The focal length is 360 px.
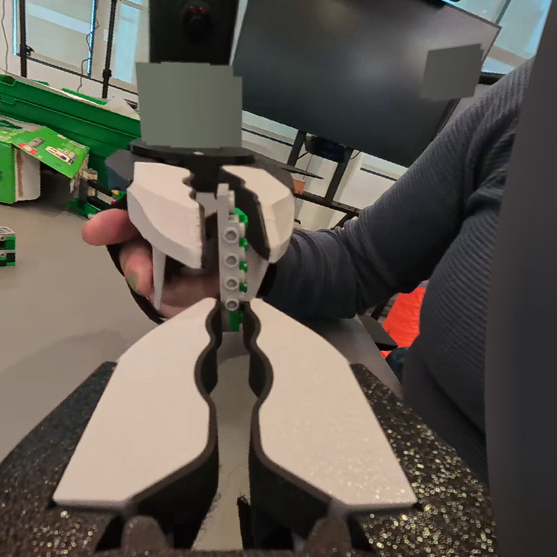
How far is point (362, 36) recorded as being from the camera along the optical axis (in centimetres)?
281.7

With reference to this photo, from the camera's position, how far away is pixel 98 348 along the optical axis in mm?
263

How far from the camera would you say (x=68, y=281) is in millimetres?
336

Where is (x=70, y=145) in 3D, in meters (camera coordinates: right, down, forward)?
(-0.335, -0.208, 0.577)

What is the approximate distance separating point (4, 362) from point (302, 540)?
0.768 ft

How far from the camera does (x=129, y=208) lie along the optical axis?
5.99 inches

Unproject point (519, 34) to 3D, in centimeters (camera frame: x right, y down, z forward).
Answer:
(230.8, -233.8, 431.6)

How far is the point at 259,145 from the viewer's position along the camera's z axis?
410.4 cm

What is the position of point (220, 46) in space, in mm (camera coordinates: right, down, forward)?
(-34, -122, 213)

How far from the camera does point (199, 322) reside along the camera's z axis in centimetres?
10.8

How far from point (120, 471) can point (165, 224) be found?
3.51 inches

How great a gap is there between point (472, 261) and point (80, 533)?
0.942ft

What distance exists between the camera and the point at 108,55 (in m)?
1.841

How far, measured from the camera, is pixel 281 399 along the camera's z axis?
0.269 feet

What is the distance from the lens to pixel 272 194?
16.3 cm

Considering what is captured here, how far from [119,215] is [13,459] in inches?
5.11
